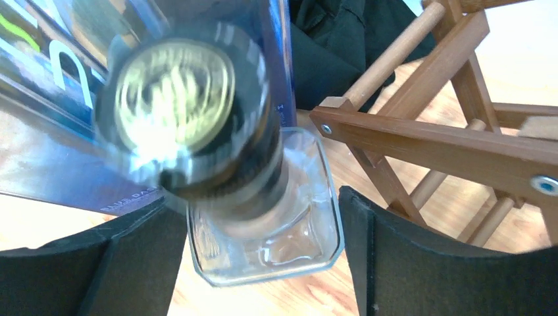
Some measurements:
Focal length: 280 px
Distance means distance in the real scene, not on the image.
Distance (the spot at pixel column 264, row 47, the spot at pixel column 463, row 253):
0.134 metres.
the spot at pixel column 452, row 293 camera distance:
0.056 metres.
the spot at pixel column 410, row 118/the spot at pixel column 463, row 253 farther from lens:
The spot at pixel column 410, row 118.
closest to lens, the spot at pixel column 264, row 47 or the spot at pixel column 373, row 51:
The spot at pixel column 264, row 47.
the spot at pixel column 86, row 196 camera depth:
0.166 metres.
the spot at pixel column 131, row 190 depth from viewpoint:
0.185 metres.
